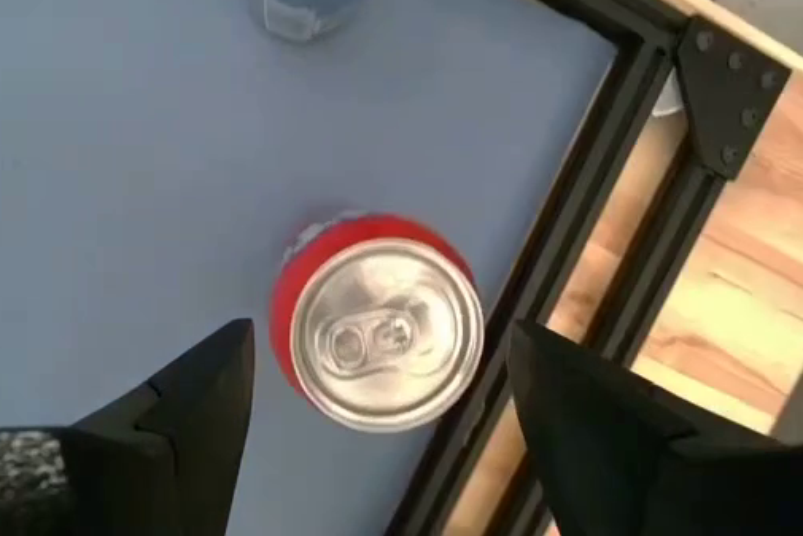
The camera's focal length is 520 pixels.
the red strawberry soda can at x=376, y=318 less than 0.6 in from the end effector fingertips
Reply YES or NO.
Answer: NO
